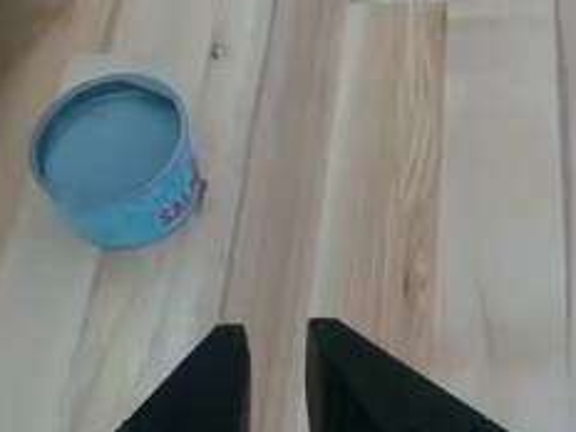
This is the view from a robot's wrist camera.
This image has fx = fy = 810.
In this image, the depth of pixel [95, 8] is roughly 15.8 inches.
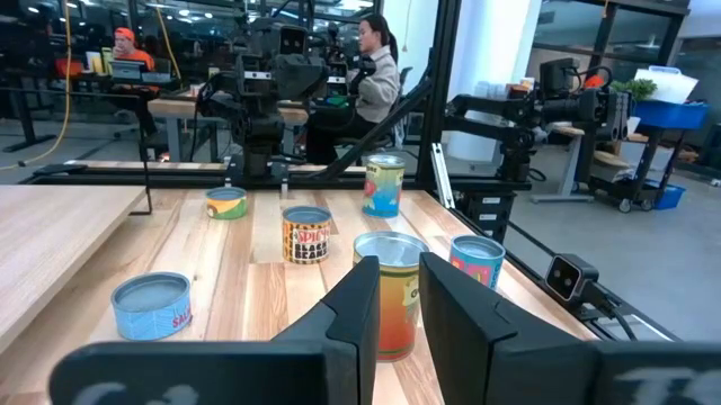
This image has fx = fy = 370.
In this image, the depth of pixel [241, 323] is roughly 14.3 inches.
